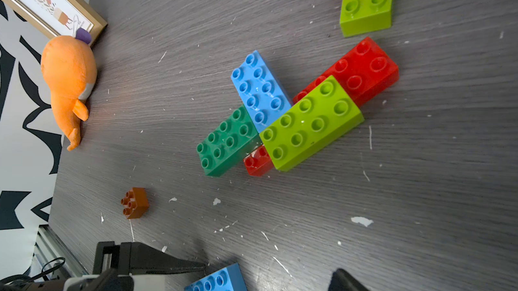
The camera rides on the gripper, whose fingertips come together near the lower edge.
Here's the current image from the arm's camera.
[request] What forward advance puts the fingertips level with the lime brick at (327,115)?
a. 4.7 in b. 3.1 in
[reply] b. 3.1 in
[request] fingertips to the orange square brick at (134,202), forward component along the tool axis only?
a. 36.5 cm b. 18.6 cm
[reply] b. 18.6 cm
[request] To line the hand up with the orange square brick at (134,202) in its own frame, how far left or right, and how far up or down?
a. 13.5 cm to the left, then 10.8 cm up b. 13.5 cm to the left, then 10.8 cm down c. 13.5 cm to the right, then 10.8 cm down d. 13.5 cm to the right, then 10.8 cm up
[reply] b. 13.5 cm to the left, then 10.8 cm down
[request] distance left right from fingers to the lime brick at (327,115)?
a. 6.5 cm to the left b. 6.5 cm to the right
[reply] b. 6.5 cm to the right
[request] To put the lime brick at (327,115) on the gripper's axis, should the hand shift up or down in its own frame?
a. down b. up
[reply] b. up
